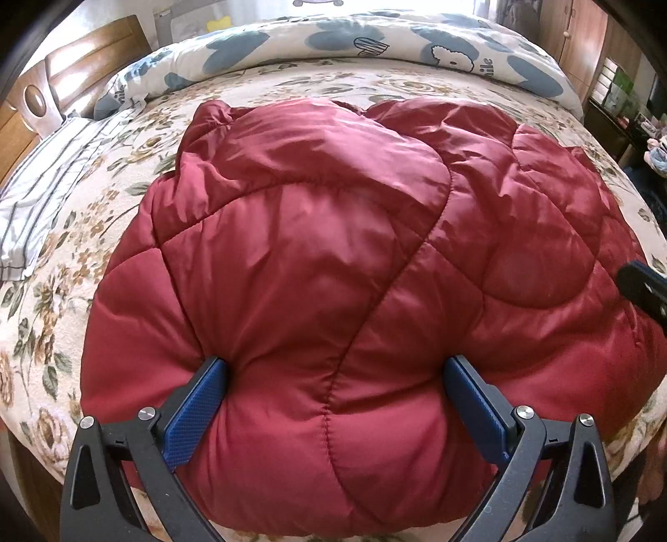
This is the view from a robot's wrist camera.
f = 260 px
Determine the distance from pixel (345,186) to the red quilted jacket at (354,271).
4.6 cm
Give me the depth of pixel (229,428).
9.0 cm
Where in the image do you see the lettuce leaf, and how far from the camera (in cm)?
This photo doesn't show any lettuce leaf.
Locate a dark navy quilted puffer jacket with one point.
This photo doesn't show any dark navy quilted puffer jacket.
